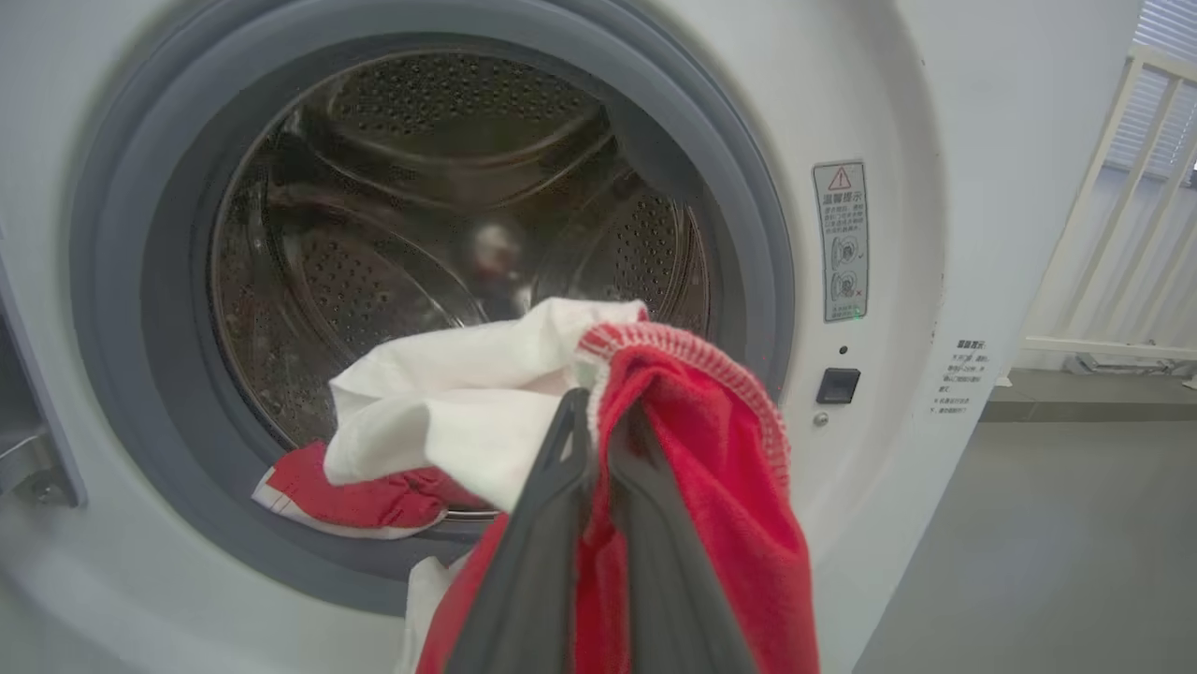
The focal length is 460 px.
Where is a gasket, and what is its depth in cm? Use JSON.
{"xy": [121, 373], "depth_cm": 18.3}
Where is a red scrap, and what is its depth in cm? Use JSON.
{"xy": [365, 496], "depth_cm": 27.7}
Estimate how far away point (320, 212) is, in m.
0.450
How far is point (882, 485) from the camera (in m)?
0.264
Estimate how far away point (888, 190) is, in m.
0.211
